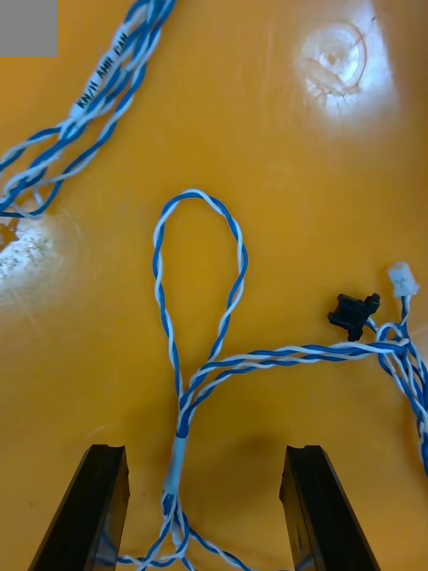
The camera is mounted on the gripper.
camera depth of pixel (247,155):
0.092 m
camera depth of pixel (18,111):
0.088 m
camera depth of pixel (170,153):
0.092 m
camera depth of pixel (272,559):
0.126 m
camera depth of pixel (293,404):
0.110 m
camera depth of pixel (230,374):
0.104 m
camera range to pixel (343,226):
0.097 m
